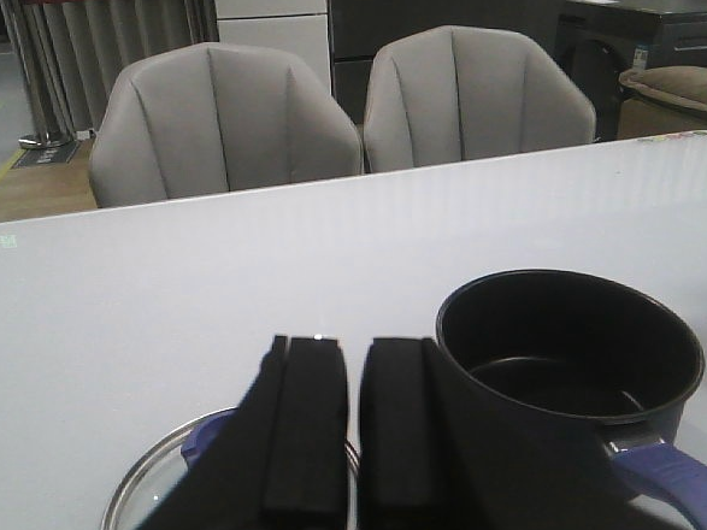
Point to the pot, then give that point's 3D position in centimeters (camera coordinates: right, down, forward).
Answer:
(571, 352), at (18.0, 7.2, 49.2)

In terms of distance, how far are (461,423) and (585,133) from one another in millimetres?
1226

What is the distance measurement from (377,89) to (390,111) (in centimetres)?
5.1

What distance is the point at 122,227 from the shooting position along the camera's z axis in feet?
2.66

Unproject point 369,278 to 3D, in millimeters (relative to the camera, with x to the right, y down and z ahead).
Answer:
(18, 15, 660)

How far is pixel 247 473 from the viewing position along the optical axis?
0.08 meters

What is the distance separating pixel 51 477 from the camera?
0.43 m

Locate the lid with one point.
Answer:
(151,501)

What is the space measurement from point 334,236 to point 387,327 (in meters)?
0.21

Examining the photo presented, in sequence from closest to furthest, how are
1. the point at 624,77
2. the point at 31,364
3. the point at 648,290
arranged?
the point at 31,364 → the point at 648,290 → the point at 624,77

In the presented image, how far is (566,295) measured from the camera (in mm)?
477

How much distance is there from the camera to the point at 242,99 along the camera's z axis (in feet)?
3.76

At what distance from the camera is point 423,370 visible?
105 mm

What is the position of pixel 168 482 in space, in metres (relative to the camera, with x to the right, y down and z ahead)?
(-0.130, 0.152, 0.424)

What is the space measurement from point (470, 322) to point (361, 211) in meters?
0.37

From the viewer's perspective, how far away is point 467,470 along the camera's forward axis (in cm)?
7.4

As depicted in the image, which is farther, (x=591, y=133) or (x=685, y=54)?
(x=685, y=54)

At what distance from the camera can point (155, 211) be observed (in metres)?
0.85

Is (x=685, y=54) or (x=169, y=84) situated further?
(x=685, y=54)
